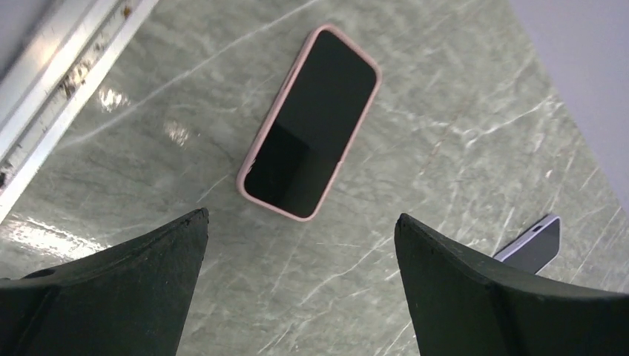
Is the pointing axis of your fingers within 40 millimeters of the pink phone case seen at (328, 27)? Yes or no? yes
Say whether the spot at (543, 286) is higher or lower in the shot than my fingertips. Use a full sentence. In the shot, the spot at (543, 286) appears lower than the fingertips.
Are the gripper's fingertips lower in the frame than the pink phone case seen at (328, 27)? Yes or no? Yes.
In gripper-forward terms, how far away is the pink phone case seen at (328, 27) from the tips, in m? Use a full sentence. Measured along the approach axis, the fingertips are short of the pink phone case seen at (328, 27) by 0.171 meters.
